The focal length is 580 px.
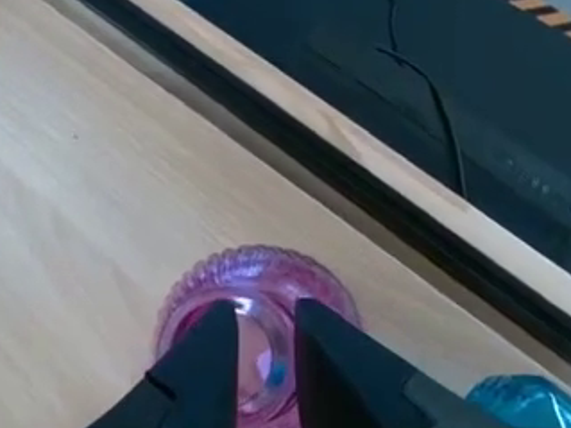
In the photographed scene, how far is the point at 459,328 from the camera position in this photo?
0.238 meters

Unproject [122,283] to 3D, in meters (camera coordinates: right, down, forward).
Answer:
(-0.073, 0.031, 0.254)

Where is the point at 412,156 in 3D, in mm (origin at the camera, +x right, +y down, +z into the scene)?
(157, -72, 763)

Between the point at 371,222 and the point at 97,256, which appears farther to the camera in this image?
the point at 371,222

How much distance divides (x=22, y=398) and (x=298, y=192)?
154mm

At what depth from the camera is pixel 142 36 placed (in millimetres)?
435

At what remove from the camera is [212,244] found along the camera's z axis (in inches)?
10.01

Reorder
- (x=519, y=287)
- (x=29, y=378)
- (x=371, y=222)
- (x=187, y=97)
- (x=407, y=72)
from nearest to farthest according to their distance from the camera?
(x=29, y=378) < (x=519, y=287) < (x=371, y=222) < (x=187, y=97) < (x=407, y=72)

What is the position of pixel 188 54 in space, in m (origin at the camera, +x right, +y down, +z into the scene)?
(-0.073, -0.119, 0.430)

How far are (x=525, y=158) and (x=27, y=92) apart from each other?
0.631 meters

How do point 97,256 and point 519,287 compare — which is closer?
point 97,256

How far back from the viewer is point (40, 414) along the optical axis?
0.244 meters

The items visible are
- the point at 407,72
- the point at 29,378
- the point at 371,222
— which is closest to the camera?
the point at 29,378

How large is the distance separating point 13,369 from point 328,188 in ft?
0.775

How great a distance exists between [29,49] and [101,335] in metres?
0.151

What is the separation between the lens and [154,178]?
0.263m

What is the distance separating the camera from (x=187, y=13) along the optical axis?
440 millimetres

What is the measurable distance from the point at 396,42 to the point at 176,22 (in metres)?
0.950

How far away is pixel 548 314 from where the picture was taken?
0.368 m

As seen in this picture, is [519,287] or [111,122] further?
[519,287]

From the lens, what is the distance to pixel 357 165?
40.1 centimetres

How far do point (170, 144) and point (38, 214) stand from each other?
0.072m

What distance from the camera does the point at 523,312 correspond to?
36.9 centimetres
